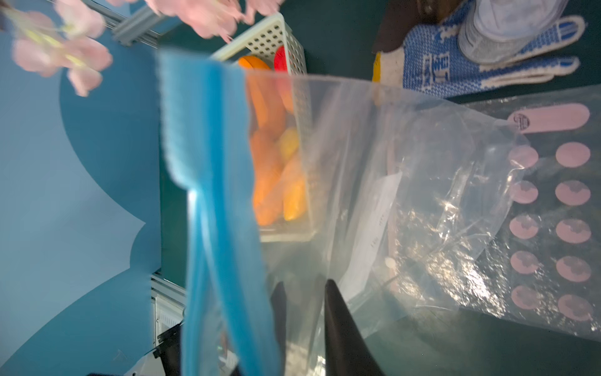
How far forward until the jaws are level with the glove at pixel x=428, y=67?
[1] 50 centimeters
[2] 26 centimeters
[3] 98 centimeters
2
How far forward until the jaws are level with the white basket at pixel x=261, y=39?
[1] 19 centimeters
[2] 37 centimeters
2
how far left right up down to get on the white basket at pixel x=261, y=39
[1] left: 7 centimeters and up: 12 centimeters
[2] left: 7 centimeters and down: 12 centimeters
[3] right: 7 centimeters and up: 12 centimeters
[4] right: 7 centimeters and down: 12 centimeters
1
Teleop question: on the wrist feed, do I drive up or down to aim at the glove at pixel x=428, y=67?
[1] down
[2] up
2
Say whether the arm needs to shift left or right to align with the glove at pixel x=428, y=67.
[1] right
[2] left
1
